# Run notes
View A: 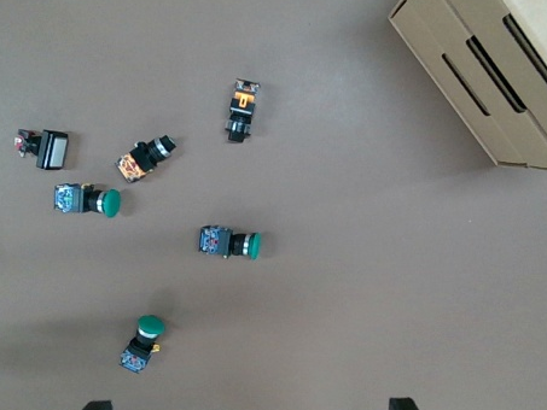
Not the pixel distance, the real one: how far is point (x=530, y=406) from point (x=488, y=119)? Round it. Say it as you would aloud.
forty-four centimetres
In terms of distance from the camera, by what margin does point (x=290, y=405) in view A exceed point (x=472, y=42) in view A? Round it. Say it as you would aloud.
twenty-three centimetres
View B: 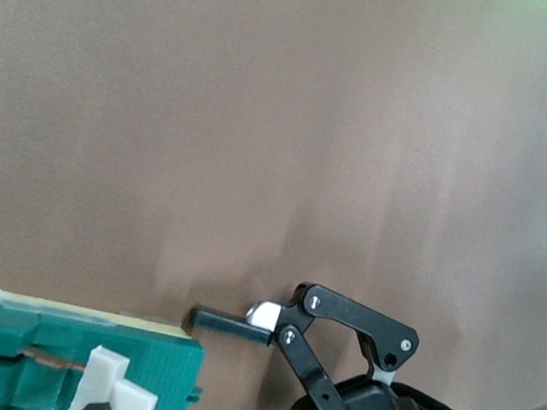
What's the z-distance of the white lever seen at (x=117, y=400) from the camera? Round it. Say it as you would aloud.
fourteen centimetres
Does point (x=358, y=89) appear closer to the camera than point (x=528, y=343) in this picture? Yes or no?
yes
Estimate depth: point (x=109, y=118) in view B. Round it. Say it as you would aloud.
twenty centimetres
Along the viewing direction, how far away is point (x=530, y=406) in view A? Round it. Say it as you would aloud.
sixty-six centimetres
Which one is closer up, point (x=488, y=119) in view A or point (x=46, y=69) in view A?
point (x=488, y=119) in view A
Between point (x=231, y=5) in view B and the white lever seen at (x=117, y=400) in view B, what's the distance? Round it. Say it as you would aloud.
seventeen centimetres
